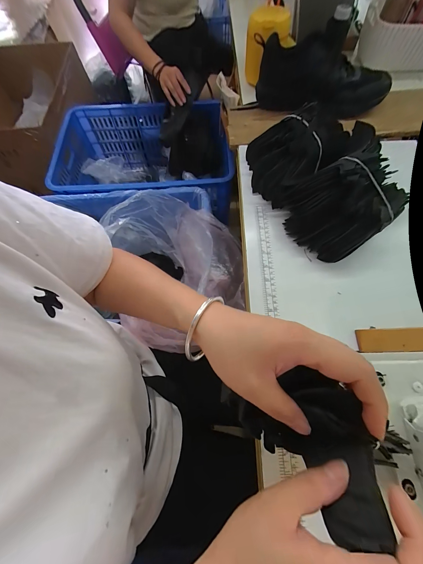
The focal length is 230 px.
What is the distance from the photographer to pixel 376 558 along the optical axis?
117 millimetres

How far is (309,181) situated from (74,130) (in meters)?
0.989

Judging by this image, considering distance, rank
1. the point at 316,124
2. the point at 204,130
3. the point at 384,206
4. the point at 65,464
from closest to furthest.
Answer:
the point at 65,464 < the point at 384,206 < the point at 316,124 < the point at 204,130

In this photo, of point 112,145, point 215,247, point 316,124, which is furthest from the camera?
point 112,145

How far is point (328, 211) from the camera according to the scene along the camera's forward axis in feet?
1.172

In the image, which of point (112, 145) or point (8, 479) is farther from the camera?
point (112, 145)

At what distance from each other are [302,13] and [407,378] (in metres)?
0.788

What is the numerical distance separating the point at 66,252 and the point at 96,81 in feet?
5.905

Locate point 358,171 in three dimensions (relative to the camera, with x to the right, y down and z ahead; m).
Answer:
(0.213, -0.160, 0.339)

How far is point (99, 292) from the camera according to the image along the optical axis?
30.9 centimetres

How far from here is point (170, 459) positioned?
1.333 feet

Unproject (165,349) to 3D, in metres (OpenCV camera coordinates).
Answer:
(-0.090, 0.130, 0.453)

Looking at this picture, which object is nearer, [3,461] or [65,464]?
[3,461]

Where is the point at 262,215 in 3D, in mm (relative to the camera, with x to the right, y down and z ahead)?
(93, -122, 428)

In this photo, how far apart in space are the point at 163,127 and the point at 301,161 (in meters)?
0.623

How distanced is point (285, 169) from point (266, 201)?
60mm

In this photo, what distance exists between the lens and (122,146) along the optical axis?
1002mm

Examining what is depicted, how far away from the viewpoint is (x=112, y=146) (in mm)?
1002

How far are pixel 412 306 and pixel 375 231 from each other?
125mm

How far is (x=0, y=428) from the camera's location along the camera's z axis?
0.152m

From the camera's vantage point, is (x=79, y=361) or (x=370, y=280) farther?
(x=370, y=280)

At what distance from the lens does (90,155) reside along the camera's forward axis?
984 mm

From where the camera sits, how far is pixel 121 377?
0.233m
